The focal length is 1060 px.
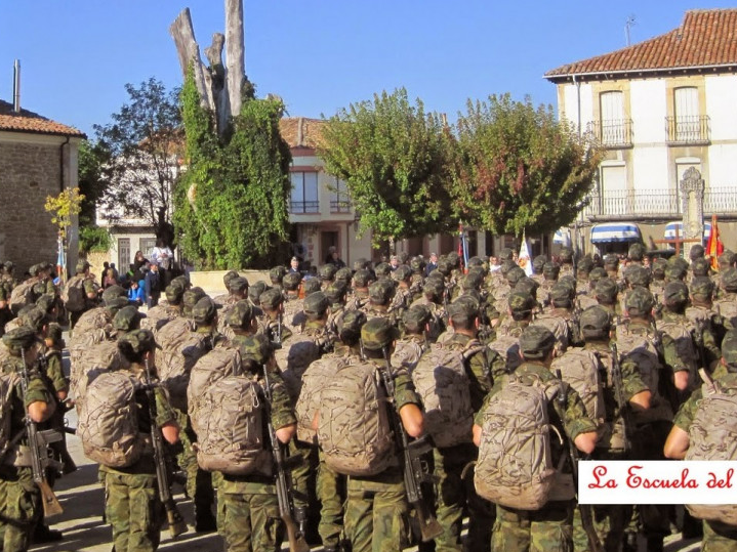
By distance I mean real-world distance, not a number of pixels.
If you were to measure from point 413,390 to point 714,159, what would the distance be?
37547mm

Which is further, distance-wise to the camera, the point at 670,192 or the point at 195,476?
the point at 670,192

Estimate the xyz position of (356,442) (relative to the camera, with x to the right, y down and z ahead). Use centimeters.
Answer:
(-7, 94, 603)

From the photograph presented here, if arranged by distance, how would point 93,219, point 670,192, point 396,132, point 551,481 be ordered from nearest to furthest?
point 551,481, point 396,132, point 670,192, point 93,219

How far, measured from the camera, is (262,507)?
6218mm

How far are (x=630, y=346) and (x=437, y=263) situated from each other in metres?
8.51

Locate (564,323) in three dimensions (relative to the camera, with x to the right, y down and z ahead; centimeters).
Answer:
(152, 37, 848)

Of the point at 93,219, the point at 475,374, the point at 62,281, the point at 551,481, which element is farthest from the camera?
the point at 93,219

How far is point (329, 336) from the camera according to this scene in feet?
27.9

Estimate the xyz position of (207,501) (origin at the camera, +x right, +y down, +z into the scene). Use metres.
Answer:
(-1.27, 1.79, 8.34)

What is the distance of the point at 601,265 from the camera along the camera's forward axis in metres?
15.1

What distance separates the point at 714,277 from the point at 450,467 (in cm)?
808

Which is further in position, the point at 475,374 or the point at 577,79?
the point at 577,79

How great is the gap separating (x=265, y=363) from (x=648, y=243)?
37310mm

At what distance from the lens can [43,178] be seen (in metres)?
31.9

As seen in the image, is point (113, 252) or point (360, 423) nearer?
point (360, 423)

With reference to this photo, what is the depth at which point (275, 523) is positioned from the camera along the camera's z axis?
20.4ft

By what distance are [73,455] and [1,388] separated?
4.44 meters

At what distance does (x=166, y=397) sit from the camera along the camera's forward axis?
6.66 metres

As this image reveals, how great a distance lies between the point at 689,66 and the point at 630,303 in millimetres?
35068

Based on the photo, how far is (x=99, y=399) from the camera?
20.9 ft

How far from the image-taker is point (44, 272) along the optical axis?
1670 cm

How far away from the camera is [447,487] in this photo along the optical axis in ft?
23.2
